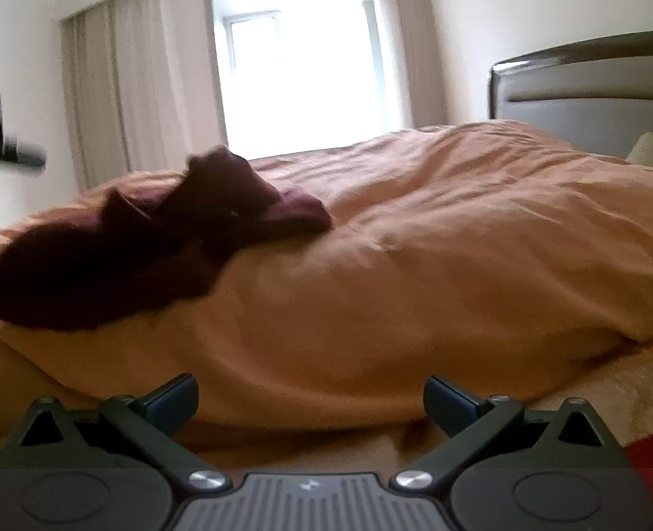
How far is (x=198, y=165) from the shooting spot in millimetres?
210

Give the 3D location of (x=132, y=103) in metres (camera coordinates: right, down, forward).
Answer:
(-1.624, -1.417, 2.462)

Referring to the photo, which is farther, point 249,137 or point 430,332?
point 249,137

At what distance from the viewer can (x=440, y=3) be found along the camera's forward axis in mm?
2165

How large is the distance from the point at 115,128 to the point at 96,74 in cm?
59.2

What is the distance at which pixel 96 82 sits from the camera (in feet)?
7.61

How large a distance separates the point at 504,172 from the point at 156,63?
3.01m

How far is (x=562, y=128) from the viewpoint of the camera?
116.9cm

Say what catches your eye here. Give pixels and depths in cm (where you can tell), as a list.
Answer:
- maroon garment [141,243]
- bed [450,248]: 19.6 cm

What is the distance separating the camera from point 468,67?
212.8 cm

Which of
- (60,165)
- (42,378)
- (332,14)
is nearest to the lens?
(42,378)

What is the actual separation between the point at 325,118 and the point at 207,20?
1474 mm

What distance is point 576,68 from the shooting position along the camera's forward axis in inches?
39.44

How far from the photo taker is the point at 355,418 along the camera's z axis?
0.507 ft

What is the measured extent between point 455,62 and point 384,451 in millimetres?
2884

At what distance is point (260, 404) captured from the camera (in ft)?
0.51

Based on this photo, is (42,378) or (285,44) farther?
(285,44)

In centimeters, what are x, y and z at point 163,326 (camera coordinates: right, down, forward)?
(-8.5, 3.1, 17.0)
